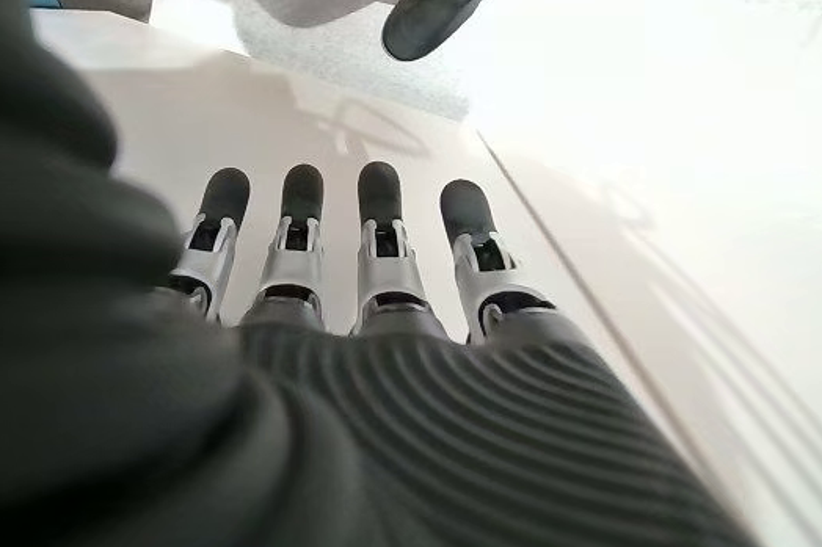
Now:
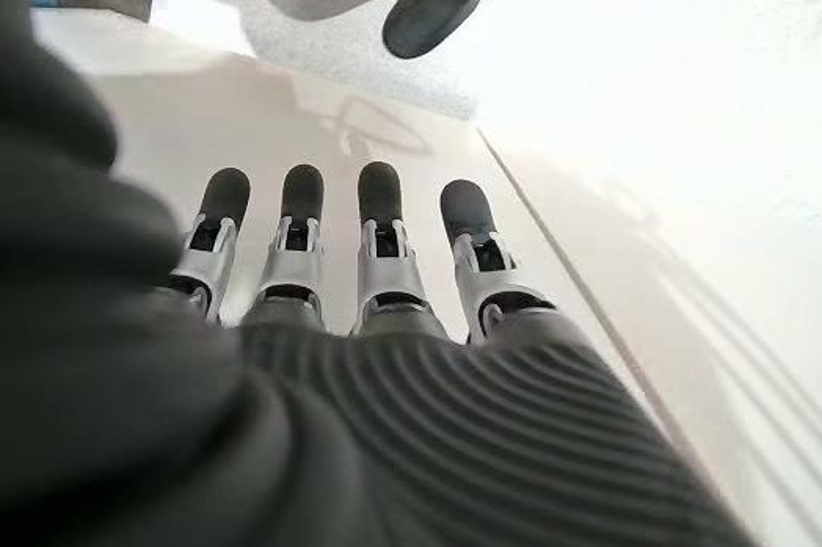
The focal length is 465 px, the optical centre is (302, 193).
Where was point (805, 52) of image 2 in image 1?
[800, 57]
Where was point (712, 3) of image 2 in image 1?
[708, 9]
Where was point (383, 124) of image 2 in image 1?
[381, 126]
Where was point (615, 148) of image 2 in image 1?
[612, 151]
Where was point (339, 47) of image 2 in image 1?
[338, 50]
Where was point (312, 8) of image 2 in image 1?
[312, 10]
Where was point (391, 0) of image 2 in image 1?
[390, 3]
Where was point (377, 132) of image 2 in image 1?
[374, 133]
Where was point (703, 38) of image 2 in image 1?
[699, 43]
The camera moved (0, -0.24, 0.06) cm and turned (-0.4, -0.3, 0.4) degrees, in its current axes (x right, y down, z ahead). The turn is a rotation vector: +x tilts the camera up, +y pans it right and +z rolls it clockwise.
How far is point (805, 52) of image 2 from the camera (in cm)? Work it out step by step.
Same point in image 1: (800, 57)
Lens distortion: too large to triangulate
Depth ≈ 43.8 cm
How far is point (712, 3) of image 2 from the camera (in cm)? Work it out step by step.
Same point in image 1: (708, 9)
Lens distortion: small
With the camera's turn undone = (708, 9) rotated by (0.4, 0.3, -0.4) degrees = (712, 2)
Disparity in y = 2 - 3 = -1 px, too small to triangulate
Depth ≈ 44.0 cm
